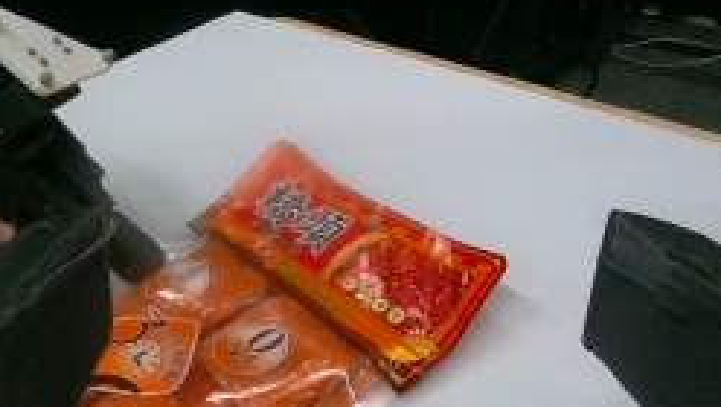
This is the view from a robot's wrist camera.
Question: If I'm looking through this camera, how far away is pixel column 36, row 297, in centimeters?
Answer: The camera is 6.7 centimeters from pixel column 36, row 297.

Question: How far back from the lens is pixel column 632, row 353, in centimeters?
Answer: Around 8.9 centimeters.

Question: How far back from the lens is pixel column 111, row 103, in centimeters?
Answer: 56.5 centimeters or so.

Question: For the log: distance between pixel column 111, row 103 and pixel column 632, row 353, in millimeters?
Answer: The distance is about 557 millimeters.

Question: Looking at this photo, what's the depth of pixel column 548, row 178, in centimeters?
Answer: 43.0 centimeters, roughly.

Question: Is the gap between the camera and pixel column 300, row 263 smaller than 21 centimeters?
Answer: No

